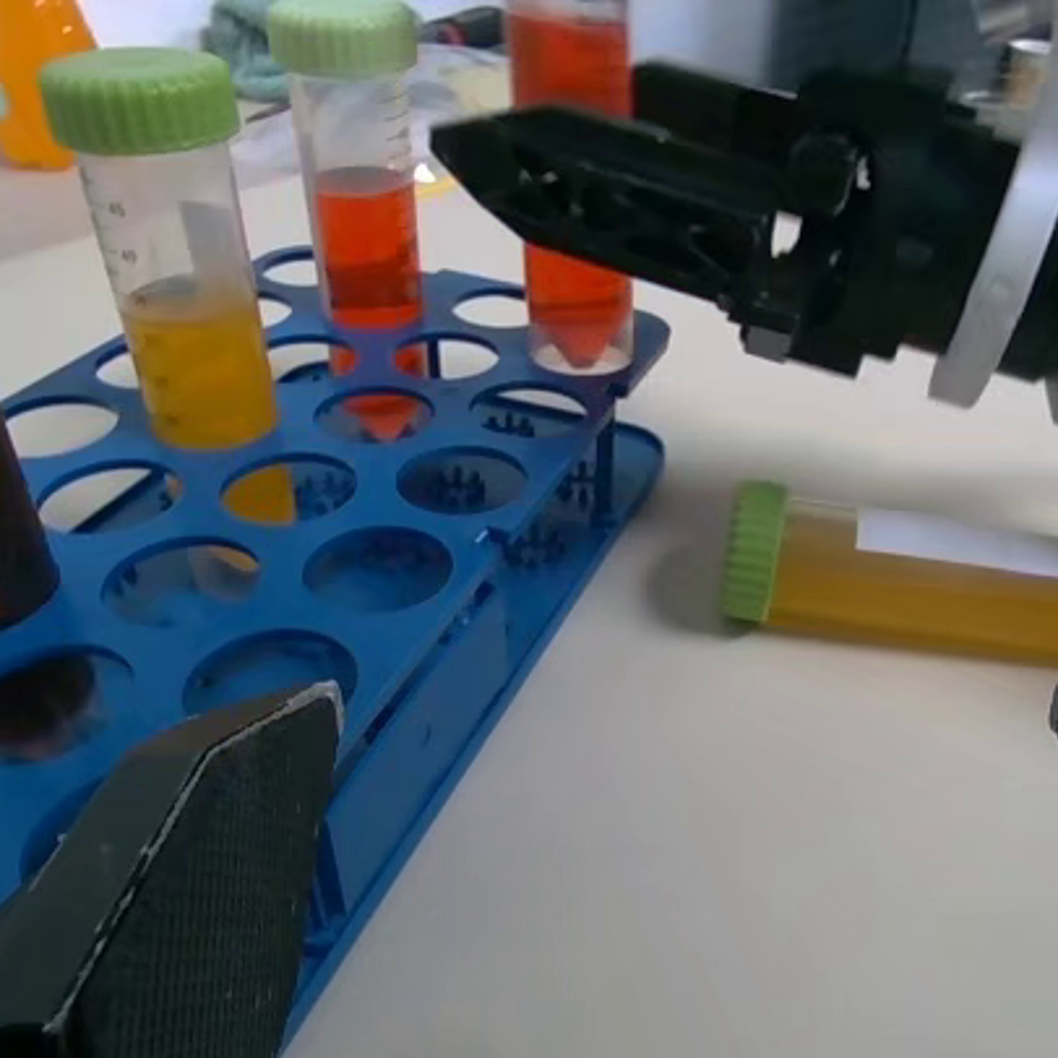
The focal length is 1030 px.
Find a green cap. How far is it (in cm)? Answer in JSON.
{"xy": [121, 102], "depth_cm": 18.6}
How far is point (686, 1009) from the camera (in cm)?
17.8
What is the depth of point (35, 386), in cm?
25.9
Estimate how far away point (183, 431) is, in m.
0.234
